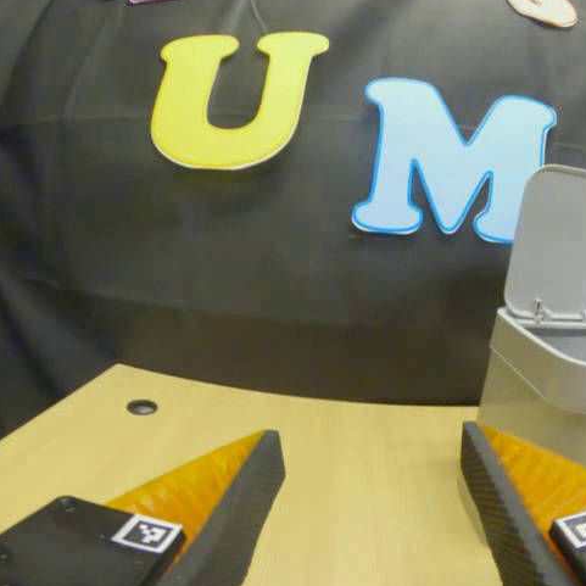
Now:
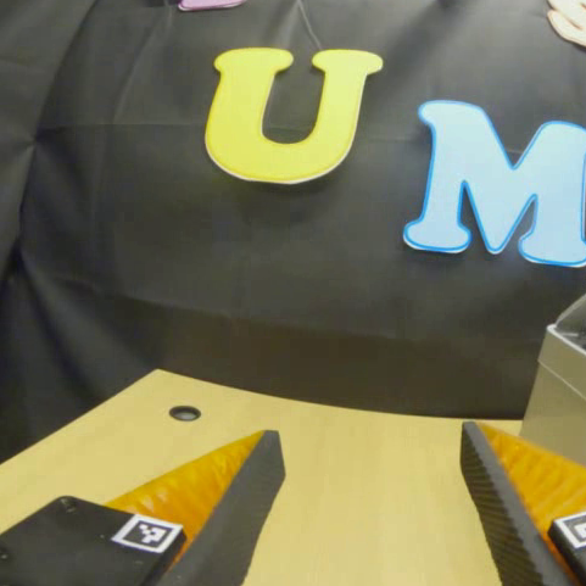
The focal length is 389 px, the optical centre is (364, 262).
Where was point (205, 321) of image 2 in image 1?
[159, 313]
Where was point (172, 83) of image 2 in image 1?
[121, 75]
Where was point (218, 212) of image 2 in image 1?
[167, 203]
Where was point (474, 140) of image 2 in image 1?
[424, 118]
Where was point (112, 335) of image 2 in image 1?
[72, 331]
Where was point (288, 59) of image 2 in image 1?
[233, 44]
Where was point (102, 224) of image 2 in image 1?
[58, 220]
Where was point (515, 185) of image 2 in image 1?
[469, 163]
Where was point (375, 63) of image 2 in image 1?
[322, 44]
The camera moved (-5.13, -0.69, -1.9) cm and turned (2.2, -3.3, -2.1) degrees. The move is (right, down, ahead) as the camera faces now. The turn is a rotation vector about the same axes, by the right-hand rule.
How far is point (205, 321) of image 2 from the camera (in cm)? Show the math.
In image 1: (159, 313)
Lens distortion: too large to triangulate
Depth ~ 73.0 cm
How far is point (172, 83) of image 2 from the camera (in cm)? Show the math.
In image 1: (121, 75)
Lens distortion: too large to triangulate
Depth ~ 70.6 cm
